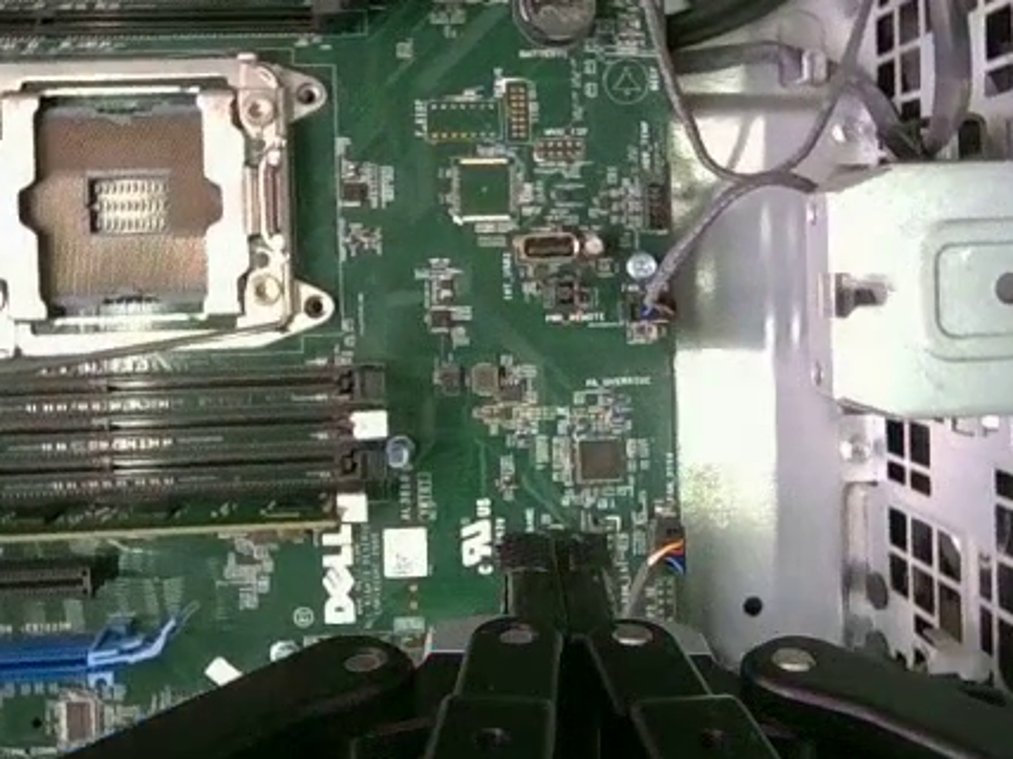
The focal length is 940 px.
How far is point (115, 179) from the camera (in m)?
0.24
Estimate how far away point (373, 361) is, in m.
0.25
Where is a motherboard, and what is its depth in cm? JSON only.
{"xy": [198, 285], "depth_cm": 24.4}
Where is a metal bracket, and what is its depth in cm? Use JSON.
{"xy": [983, 285], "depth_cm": 17.9}
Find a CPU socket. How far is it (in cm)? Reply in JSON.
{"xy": [119, 183], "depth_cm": 24.3}
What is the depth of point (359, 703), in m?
0.09
